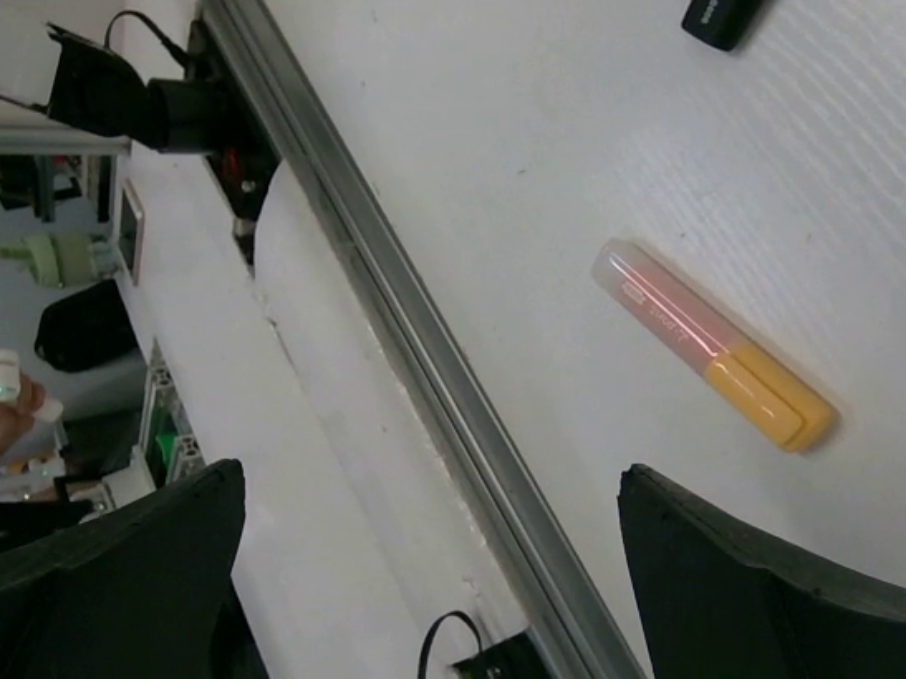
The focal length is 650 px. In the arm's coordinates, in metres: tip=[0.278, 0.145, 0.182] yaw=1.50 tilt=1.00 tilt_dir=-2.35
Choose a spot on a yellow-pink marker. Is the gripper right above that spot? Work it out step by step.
Yellow-pink marker: pixel (769, 396)
Going straight down, the gripper lands at: (759, 367)
Offset right in the image ≈ 0.007 m
Offset up in the image ≈ -0.010 m
Image right, in the arm's axes = (cos(yaw), sin(yaw)) = (cos(1.50), sin(1.50)) = (0.071, 0.997)
Image up, in the arm's axes = (-sin(yaw), cos(yaw)) = (-0.997, 0.071)
Move = offset right · image right + offset up · image up = 0.007 · (0.071, 0.997) + (-0.010) · (-0.997, 0.071) = (0.010, 0.006) m
Target = tip + move = (0.278, 0.145) + (0.010, 0.006) = (0.288, 0.151) m
Distance to move = √(0.010² + 0.006²) = 0.012 m
Lined up (within 0.02 m)? 0.012 < 0.02, so yes
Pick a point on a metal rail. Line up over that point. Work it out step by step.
Metal rail: pixel (585, 653)
Going straight down, the gripper lands at: (759, 367)
Offset right in the image ≈ -0.089 m
Offset up in the image ≈ -0.194 m
Image right, in the arm's axes = (cos(yaw), sin(yaw)) = (cos(1.50), sin(1.50)) = (0.071, 0.997)
Image up, in the arm's axes = (-sin(yaw), cos(yaw)) = (-0.997, 0.071)
Move = offset right · image right + offset up · image up = -0.089 · (0.071, 0.997) + (-0.194) · (-0.997, 0.071) = (0.187, -0.103) m
Target = tip + move = (0.278, 0.145) + (0.187, -0.103) = (0.465, 0.042) m
Distance to move = √(0.187² + (-0.103)²) = 0.213 m
Lined up already (within 0.02 m)? 0.213 ≥ 0.02, so no
